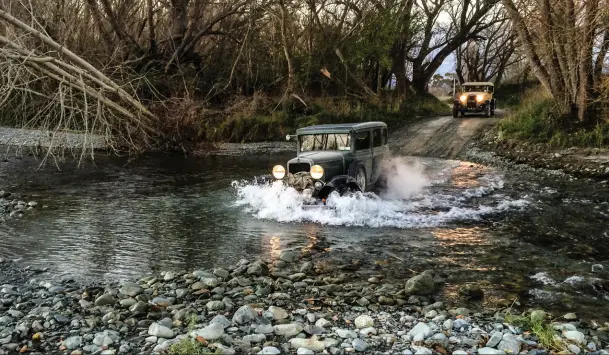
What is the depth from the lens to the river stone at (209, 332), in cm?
508.2
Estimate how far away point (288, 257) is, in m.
8.141
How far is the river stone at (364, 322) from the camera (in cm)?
550.4
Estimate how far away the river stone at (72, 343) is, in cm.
491.4
